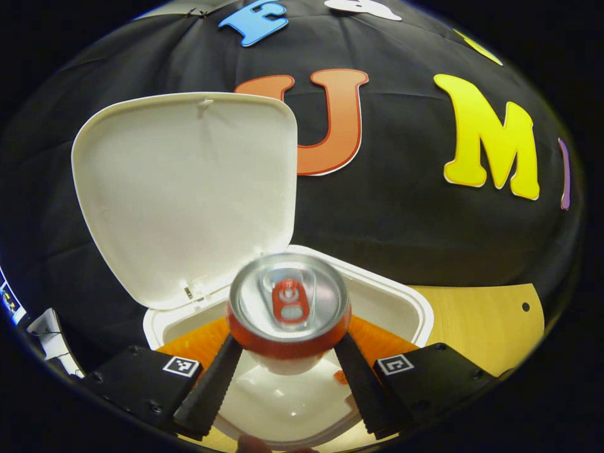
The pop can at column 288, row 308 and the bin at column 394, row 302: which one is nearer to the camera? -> Looks like the pop can.
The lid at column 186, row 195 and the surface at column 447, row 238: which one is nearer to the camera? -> Looks like the lid at column 186, row 195.
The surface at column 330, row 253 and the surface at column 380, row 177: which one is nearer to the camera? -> Looks like the surface at column 380, row 177.
